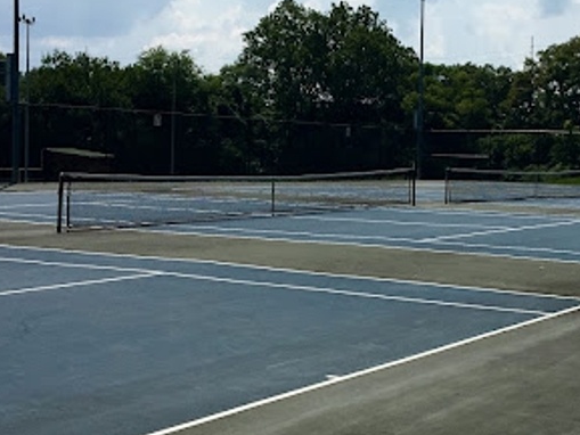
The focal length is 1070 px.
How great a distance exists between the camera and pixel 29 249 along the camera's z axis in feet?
61.5

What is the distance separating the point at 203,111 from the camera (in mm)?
73942

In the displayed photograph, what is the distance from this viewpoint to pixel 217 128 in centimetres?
5431

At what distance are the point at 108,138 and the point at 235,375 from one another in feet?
141

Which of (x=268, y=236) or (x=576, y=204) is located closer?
(x=268, y=236)

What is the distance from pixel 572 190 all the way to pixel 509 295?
32729 mm

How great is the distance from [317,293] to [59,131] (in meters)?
38.3

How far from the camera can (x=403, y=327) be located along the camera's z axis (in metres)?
11.1

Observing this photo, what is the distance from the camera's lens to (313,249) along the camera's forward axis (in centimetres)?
1887

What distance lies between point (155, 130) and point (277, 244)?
107 feet

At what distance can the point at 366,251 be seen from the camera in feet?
61.6

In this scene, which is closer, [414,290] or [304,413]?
[304,413]

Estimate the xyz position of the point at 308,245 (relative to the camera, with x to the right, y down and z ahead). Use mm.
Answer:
(344, 511, 19683)

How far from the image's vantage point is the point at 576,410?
7520 millimetres

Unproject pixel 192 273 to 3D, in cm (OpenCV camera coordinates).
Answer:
(-137, 80, 1542)

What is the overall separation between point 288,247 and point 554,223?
9.38 m

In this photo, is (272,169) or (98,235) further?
(272,169)

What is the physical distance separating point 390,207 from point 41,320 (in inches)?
821

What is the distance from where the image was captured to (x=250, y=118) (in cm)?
5498

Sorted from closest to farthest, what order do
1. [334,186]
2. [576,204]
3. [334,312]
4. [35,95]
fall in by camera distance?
[334,312]
[576,204]
[334,186]
[35,95]

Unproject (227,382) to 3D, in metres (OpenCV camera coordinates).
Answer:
(-0.49, 1.30, 8.57)

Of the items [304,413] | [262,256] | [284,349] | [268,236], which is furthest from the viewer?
[268,236]

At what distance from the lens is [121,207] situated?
101ft
